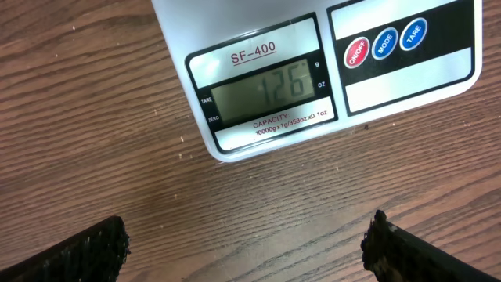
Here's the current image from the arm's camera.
Estimate the distance between the fingertips and the scale at column 298, row 69. (Unit: inches) Round it.
Approximately 3 in.
